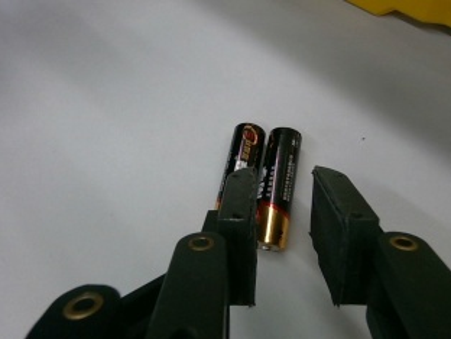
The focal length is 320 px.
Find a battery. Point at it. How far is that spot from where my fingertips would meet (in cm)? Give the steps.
Where the fingertips would meet: at (283, 192), depth ≈ 11.2 cm
Battery: at (276, 186), depth ≈ 10.8 cm
Forward = object depth - fingertip depth = 10.8 - 11.2 = -0.4 cm
Right of the fingertips ≈ -0.2 cm
Down from the fingertips ≈ -0.2 cm
Total distance = √(forward² + right² + down²) = √((-0.4)² + (-0.2)² + (-0.2)²) = 0.5 cm
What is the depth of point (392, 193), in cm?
12.4
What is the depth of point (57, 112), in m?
0.166
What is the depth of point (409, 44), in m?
0.155
